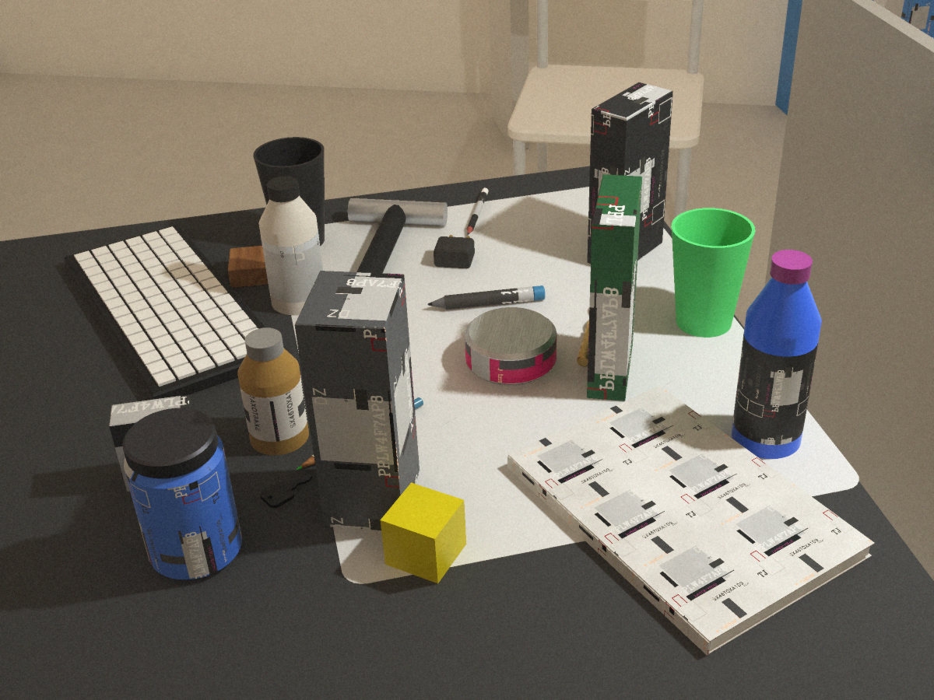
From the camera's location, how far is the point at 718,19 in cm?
368.8

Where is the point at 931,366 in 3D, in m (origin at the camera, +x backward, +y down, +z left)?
(-1.195, 0.018, -0.486)

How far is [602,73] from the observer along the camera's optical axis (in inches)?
113.49

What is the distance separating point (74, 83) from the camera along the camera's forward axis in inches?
165.72

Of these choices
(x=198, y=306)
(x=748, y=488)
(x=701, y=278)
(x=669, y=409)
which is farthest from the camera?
(x=198, y=306)

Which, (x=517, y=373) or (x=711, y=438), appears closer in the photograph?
(x=711, y=438)

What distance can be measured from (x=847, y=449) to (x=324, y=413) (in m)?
0.819

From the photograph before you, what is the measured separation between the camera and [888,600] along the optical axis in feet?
2.667

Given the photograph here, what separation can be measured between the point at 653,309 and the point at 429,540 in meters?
0.419

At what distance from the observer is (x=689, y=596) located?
0.804 metres

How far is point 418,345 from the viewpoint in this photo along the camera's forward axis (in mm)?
1097

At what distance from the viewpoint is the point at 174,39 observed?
4105mm

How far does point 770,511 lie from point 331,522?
0.338 metres

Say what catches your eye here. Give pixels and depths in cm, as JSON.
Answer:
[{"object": "can", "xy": [510, 345], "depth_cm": 102.9}, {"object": "box", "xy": [613, 285], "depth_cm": 94.7}]

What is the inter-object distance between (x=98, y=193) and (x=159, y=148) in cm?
32.8

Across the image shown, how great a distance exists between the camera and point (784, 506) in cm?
87.5

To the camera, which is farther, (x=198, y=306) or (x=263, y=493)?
(x=198, y=306)

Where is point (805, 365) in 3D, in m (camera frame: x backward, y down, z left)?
(-0.893, 0.012, -0.265)
